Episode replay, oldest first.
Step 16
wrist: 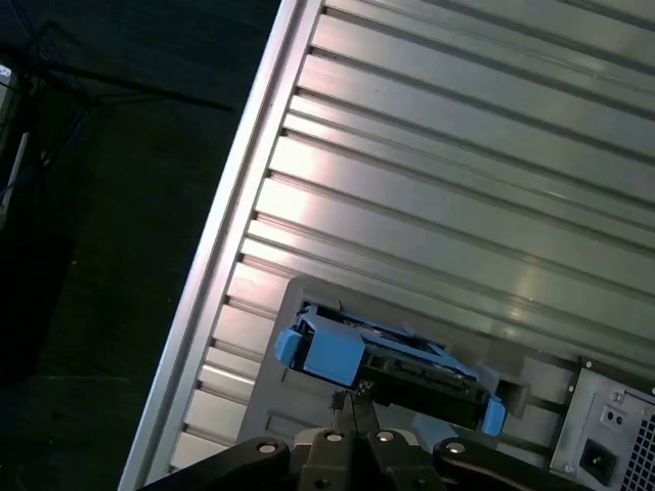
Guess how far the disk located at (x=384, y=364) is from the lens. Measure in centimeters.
20.7
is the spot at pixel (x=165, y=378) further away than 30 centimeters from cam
Yes.
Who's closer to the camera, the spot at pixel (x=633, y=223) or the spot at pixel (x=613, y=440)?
spot at pixel (x=613, y=440)
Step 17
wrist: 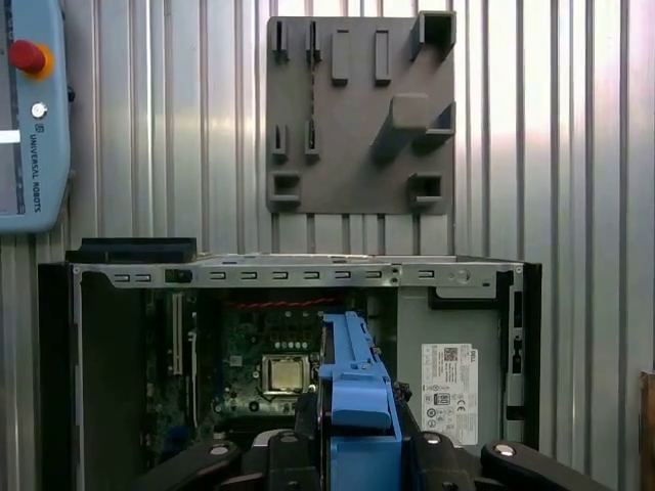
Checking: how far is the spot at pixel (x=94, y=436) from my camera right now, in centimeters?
31.2
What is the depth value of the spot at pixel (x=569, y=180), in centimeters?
45.6
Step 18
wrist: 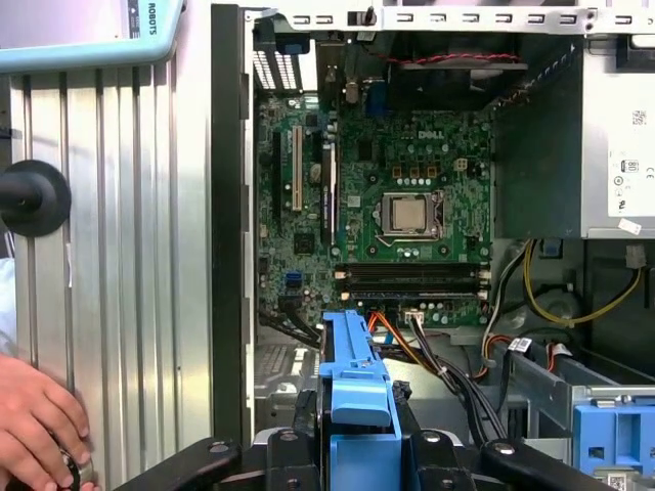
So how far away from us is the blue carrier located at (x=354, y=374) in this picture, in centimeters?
14.1
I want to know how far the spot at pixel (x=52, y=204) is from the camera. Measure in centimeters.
43.1
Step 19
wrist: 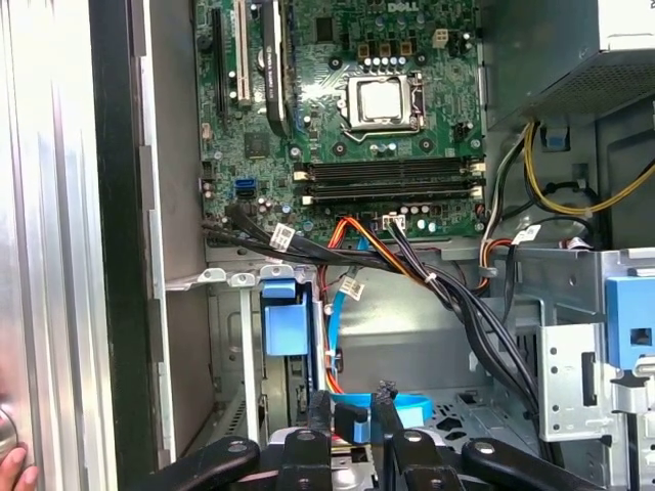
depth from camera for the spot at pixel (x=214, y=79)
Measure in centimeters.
35.0
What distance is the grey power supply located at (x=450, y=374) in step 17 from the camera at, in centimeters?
30.3
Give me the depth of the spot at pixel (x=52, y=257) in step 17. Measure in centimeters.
45.5
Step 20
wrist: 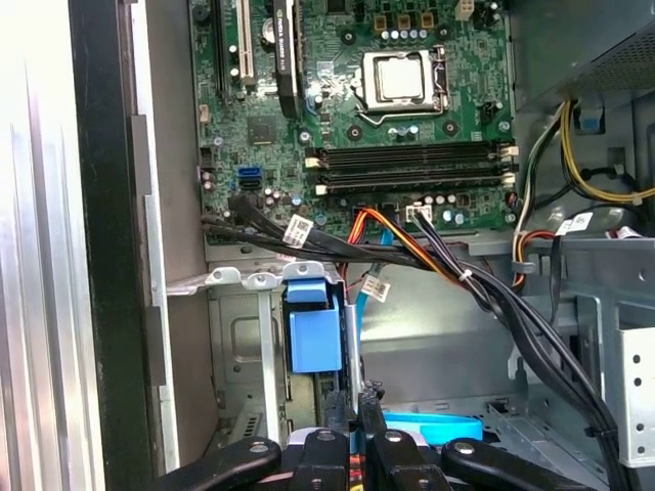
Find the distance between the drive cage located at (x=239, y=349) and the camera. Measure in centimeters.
32.9
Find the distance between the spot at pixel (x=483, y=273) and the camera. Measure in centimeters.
27.0
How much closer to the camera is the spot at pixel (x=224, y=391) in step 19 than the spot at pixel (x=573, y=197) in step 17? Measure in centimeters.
8.9
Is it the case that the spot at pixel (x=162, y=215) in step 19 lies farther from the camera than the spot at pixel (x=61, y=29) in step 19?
No.
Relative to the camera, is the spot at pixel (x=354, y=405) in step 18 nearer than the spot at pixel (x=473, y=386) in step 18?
Yes.
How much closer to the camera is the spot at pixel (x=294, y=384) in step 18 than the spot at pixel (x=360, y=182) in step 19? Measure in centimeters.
4.8
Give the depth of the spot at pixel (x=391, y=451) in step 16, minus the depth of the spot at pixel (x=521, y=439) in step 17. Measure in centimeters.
-18.7
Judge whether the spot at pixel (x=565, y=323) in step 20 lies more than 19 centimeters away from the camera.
Yes.
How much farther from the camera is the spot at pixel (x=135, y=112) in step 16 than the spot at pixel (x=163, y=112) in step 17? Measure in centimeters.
74.1
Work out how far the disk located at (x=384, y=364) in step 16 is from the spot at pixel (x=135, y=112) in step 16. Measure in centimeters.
124.6
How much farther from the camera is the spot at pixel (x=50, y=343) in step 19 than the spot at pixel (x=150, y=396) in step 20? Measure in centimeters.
21.2
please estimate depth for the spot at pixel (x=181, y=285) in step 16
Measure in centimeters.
117.8
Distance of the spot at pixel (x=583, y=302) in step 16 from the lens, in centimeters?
35.9
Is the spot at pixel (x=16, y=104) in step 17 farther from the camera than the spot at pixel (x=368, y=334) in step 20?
Yes.
